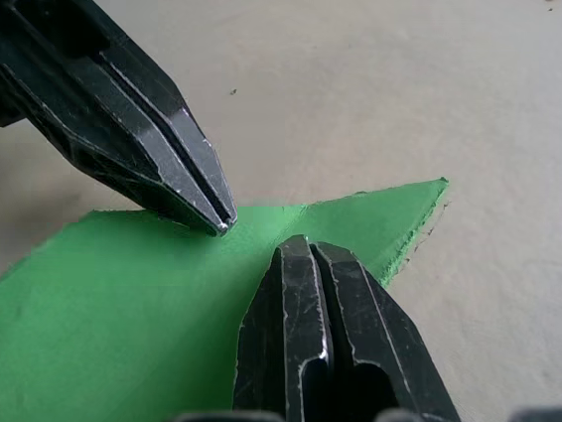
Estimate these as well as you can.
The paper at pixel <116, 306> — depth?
100 millimeters

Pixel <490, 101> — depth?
142 millimeters

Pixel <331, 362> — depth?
61 millimeters

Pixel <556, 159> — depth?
123 millimeters

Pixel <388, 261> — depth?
104 millimeters

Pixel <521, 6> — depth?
179 millimeters

